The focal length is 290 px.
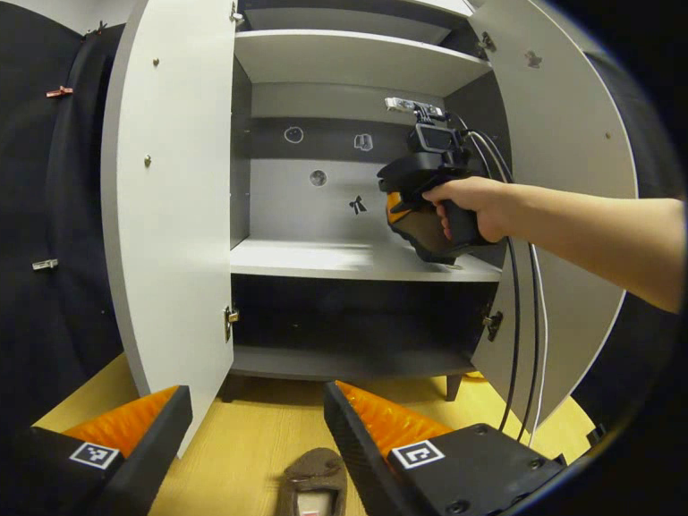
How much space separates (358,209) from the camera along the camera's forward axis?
2.263 feet

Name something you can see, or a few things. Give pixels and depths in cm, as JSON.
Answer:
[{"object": "floor", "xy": [241, 465], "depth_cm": 31.7}, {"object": "shoe cabinet", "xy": [169, 197], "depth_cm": 20.0}]

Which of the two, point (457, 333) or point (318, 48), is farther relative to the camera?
point (457, 333)

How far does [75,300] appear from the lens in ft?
2.234

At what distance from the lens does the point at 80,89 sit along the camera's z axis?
1.744ft

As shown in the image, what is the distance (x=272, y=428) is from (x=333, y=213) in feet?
1.792

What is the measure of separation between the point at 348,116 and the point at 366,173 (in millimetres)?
165

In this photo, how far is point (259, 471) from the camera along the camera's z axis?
31.2 cm

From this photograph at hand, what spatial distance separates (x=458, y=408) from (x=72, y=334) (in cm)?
123.9

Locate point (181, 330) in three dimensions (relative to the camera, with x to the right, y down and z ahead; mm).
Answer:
(-153, 83, 236)

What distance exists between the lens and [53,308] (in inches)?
22.49

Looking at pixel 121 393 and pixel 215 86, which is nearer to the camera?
pixel 215 86

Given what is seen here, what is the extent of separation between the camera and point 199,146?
0.250 m

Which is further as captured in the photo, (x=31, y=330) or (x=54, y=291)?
(x=54, y=291)

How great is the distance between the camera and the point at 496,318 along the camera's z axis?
0.444 meters

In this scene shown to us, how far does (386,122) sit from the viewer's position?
0.641 meters

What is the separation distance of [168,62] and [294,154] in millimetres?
489

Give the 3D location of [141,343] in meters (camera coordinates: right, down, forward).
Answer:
(-0.144, 0.076, 0.164)
